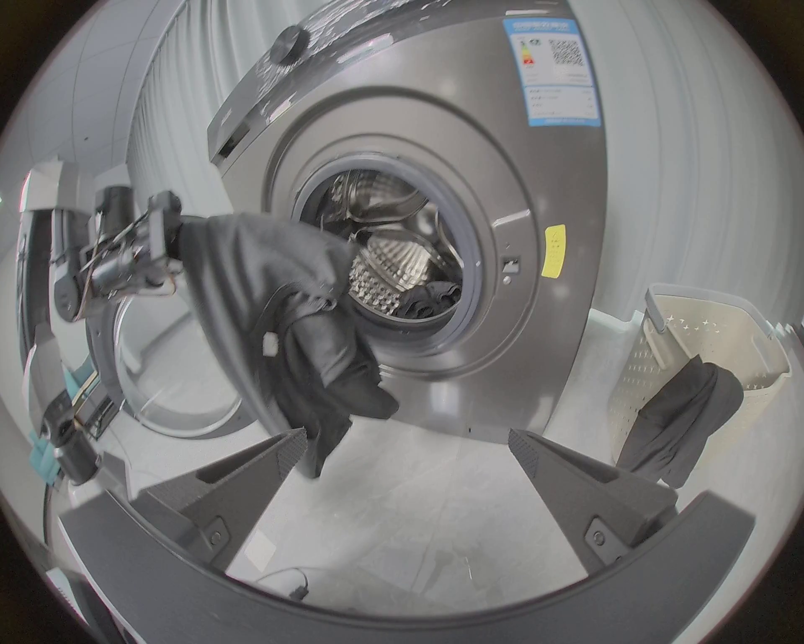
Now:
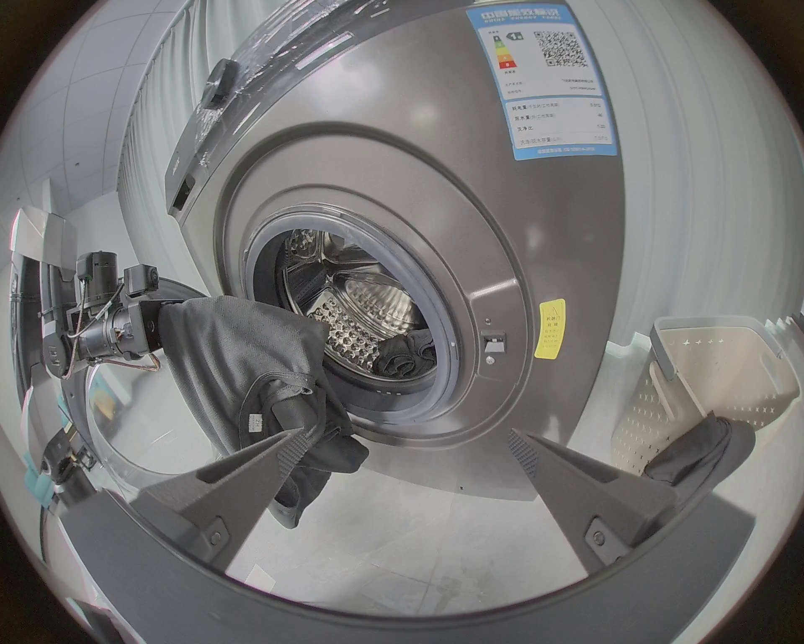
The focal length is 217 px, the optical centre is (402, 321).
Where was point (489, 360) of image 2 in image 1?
[506, 280]
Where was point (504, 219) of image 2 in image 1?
[520, 165]
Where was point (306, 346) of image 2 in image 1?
moved
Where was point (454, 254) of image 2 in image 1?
[483, 190]
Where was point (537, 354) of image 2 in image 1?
[543, 273]
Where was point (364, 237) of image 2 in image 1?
[414, 173]
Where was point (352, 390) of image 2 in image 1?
[375, 329]
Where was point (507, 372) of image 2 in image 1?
[520, 291]
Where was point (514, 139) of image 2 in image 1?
[529, 112]
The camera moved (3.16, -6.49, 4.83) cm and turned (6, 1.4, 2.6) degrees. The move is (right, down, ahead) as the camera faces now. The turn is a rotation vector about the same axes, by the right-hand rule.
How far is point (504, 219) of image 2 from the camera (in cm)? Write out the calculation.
Same point in image 1: (520, 165)
Lens distortion: too large to triangulate
Depth ≈ 12.6 cm
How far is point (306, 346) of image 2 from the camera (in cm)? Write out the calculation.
Same point in image 1: it moved, so can't triangulate
Depth ≈ 21.3 cm
